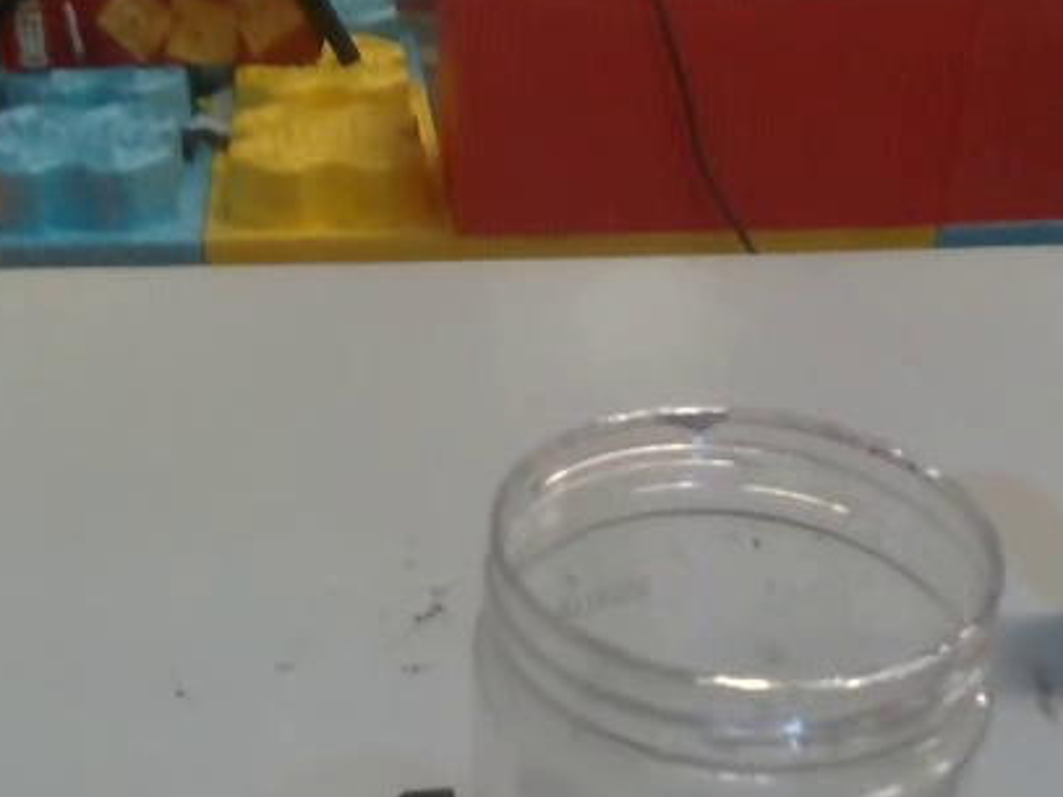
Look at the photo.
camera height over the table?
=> 27.6 cm.
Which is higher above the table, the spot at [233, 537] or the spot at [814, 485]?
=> The spot at [814, 485].
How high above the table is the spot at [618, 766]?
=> 16.0 cm.
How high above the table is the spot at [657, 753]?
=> 16.3 cm.
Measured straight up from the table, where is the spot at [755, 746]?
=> 16.5 cm.
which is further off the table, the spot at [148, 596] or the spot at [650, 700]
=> The spot at [650, 700].
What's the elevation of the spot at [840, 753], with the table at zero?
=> 16.3 cm.
